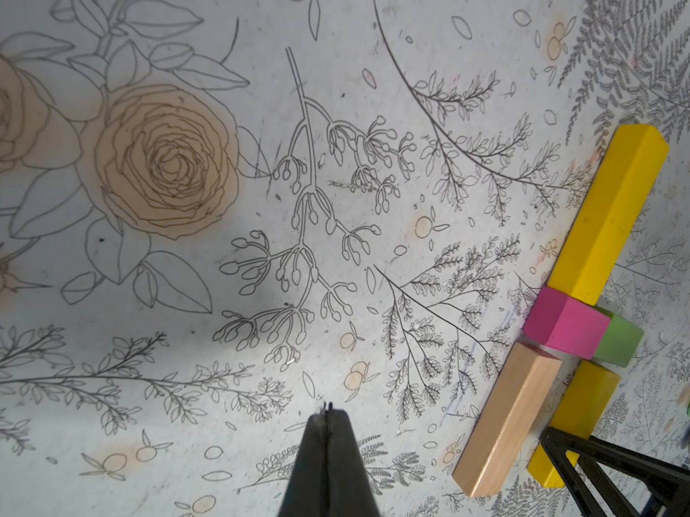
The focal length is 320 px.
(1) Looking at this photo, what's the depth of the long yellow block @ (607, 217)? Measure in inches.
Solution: About 7 inches
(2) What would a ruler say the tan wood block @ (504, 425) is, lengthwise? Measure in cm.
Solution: About 10 centimetres
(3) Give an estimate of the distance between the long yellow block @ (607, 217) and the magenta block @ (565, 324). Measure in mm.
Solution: About 60 millimetres
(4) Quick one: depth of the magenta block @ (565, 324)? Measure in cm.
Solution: About 18 centimetres
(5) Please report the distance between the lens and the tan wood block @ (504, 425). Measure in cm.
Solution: About 19 centimetres
